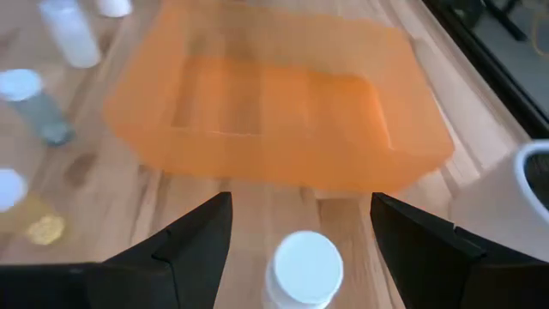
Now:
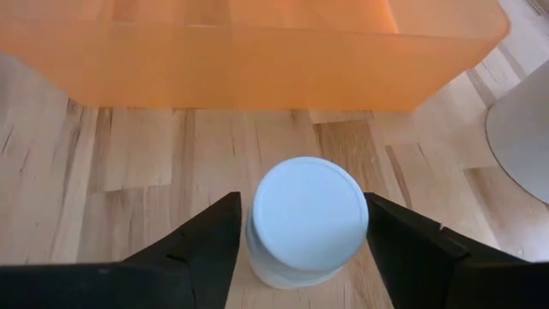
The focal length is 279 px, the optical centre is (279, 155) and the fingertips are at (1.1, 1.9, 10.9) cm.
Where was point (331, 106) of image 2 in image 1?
[331, 186]
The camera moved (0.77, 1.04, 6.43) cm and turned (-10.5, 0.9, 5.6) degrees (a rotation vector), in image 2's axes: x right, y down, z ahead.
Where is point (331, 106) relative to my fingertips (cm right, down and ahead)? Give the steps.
Same point in image 1: (331, 186)
Lens distortion: small
With the camera's turn undone = (331, 186) rotated by (10.5, -0.9, -5.6) degrees = (327, 130)
Parallax in y = 130 − 106 = 24 px
Pixels from centre = 130 − 155 = -25 px
Depth = (focal length × move down − pixels from centre × move ahead) ÷ parallax = (279 × 1.04 − (-25) × 6.43) ÷ 24 = (290.16 − (-160.75)) ÷ 24 = 450.91 ÷ 24 = 18.8 cm
Right of the camera = (x − centre x) × depth ÷ focal length = (331 − 279) × 18.8 ÷ 279 = 3.5 cm
Down from the camera = (y − centre y) × depth ÷ focal length = (106 − 155) × 18.8 ÷ 279 = -3.3 cm
Offset = (right, down, depth) − fingertips = (3.5, -3.3, 18.8) − (1.1, 1.9, 10.9) = (2.4, -5.2, 7.9) cm
Between the fingers? no
